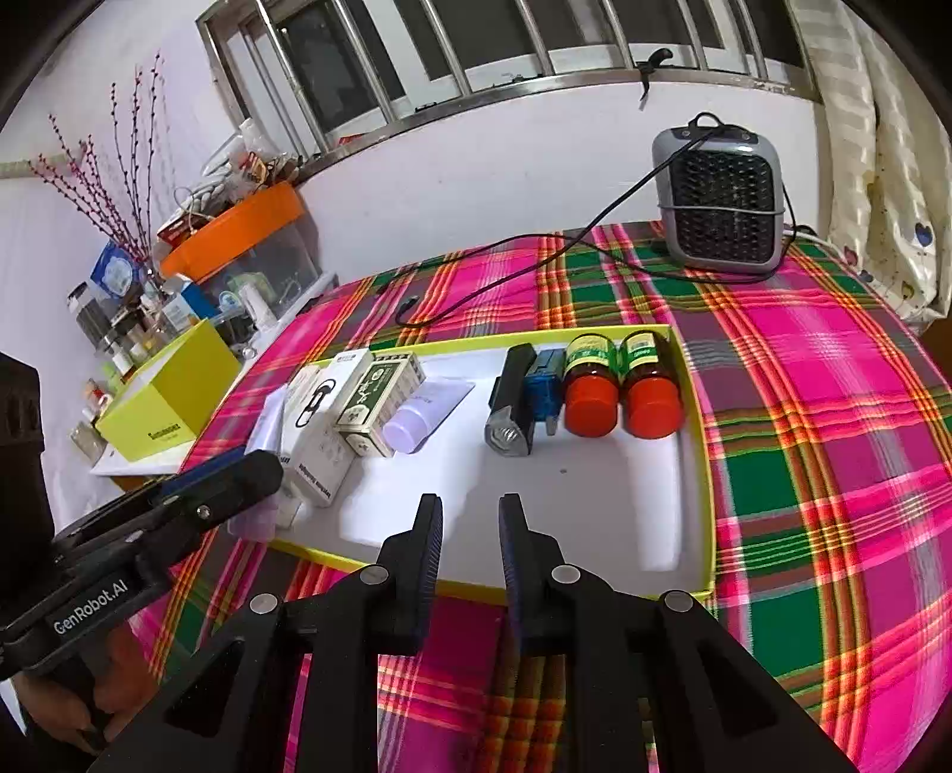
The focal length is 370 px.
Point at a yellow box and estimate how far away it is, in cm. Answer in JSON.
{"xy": [173, 405], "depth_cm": 33.2}
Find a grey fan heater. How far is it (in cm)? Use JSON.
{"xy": [720, 203], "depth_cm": 21.6}
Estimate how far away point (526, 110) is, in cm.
44.3
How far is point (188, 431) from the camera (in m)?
0.35
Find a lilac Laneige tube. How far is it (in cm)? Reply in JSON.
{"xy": [426, 411], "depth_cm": 21.4}
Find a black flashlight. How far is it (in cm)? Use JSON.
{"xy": [512, 408], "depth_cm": 18.1}
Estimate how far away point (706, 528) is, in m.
0.11
